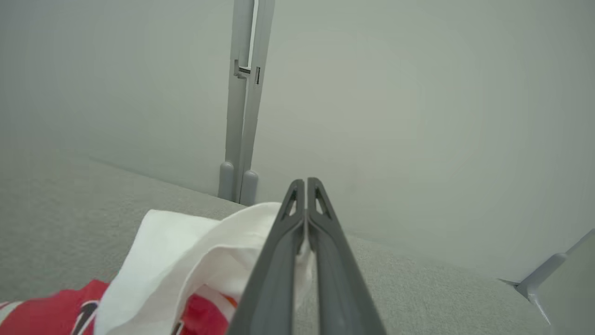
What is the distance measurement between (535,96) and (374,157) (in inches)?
12.89

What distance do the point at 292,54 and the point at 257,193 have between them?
1.204 ft

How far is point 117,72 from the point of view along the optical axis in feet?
1.80

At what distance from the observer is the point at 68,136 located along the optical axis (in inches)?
26.27

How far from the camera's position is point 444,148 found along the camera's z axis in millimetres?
505

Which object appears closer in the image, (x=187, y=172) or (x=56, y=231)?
(x=56, y=231)

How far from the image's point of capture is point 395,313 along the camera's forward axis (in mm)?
233

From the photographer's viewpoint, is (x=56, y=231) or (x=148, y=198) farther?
(x=148, y=198)

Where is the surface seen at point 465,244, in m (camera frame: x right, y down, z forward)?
(0.461, 0.215, 0.619)

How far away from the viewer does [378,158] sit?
1.772ft

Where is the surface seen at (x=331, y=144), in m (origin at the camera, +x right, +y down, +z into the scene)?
(0.081, -0.049, 0.542)

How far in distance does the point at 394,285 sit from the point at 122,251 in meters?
0.29

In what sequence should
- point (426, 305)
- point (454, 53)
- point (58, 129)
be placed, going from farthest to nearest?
point (58, 129) > point (454, 53) > point (426, 305)

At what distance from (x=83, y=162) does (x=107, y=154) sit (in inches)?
17.27

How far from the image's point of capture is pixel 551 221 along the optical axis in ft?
1.81

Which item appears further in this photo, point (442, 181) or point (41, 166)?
point (442, 181)

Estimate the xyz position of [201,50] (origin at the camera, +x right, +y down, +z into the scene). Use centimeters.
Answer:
(-20.8, -25.0, 49.7)

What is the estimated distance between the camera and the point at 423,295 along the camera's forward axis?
0.26 metres

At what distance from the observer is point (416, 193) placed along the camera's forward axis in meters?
0.57

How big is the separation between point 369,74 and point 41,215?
1.734ft

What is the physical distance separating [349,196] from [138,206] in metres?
0.47

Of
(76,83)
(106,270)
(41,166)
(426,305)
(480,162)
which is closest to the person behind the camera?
(106,270)

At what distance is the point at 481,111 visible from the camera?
460 mm
